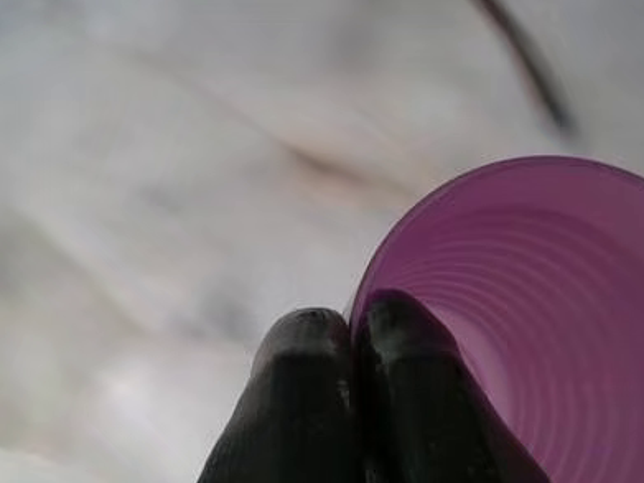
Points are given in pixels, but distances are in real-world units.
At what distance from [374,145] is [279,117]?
162 millimetres

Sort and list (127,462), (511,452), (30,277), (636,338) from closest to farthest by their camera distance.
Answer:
(511,452) < (636,338) < (127,462) < (30,277)

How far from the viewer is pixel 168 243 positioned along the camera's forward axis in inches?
37.32

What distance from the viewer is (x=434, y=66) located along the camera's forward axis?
3.166ft

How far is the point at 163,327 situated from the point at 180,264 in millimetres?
92

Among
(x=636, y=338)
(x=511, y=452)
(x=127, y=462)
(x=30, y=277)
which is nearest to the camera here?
(x=511, y=452)

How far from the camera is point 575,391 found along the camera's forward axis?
0.481ft

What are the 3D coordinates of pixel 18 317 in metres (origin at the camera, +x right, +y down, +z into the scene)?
(-0.448, 0.112, 0.969)

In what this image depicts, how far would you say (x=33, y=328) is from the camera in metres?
0.95

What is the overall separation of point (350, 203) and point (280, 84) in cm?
25.2

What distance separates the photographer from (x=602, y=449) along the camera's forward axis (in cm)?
13.7

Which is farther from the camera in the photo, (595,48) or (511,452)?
(595,48)

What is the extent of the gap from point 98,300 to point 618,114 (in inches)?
29.50

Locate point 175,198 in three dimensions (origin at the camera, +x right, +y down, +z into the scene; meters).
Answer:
(-0.216, -0.062, 0.983)

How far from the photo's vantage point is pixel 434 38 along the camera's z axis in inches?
38.89

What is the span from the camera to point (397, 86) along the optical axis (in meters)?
0.96

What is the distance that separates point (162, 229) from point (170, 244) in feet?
0.10

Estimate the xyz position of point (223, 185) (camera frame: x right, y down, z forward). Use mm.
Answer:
(-143, -80, 968)

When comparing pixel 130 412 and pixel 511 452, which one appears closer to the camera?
pixel 511 452

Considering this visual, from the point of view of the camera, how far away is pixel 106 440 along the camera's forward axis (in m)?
0.84

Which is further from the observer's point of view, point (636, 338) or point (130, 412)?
point (130, 412)

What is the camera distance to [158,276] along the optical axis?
926mm

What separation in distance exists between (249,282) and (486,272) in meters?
0.75
